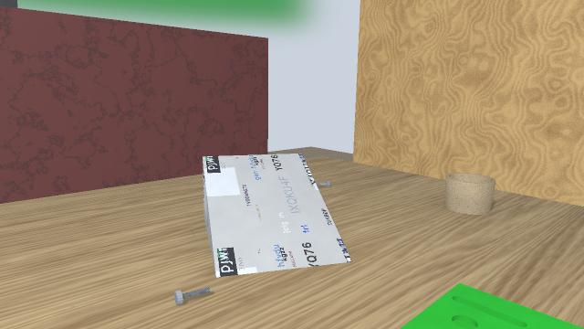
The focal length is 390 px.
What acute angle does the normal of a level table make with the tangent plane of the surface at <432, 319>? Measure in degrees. about 90°
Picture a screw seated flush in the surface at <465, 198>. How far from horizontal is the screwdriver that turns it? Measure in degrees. about 3°
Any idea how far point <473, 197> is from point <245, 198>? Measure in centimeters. about 27.9cm
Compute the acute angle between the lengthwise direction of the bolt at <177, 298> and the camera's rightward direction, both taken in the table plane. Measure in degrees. about 31°
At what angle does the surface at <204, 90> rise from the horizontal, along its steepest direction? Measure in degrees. about 90°
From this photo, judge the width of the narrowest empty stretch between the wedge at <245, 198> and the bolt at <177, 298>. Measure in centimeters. about 2.7cm
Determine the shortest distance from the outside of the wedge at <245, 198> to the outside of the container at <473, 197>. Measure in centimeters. about 18.3cm
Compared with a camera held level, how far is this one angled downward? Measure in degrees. about 11°
